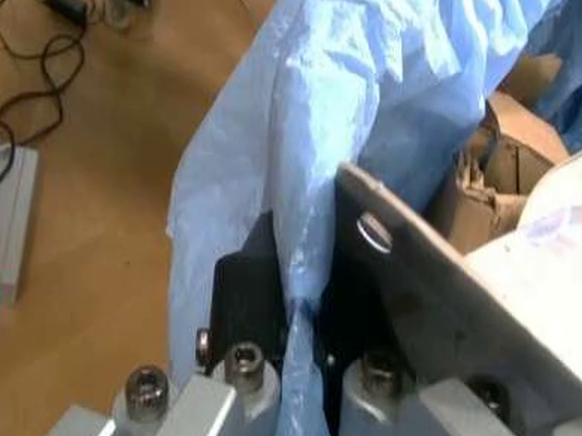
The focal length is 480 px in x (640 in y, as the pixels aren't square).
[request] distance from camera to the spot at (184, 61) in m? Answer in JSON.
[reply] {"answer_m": 1.371}
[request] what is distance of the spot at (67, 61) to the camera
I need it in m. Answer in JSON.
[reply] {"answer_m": 1.157}
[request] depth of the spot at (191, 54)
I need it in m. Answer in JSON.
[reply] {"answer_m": 1.401}
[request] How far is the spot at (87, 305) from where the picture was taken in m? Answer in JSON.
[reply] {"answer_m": 0.888}
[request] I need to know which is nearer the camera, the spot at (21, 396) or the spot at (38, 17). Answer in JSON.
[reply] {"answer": "spot at (21, 396)"}
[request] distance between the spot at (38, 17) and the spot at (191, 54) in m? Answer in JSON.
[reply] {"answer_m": 0.416}
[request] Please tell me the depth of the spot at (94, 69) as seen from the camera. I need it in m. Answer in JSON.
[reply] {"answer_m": 1.190}
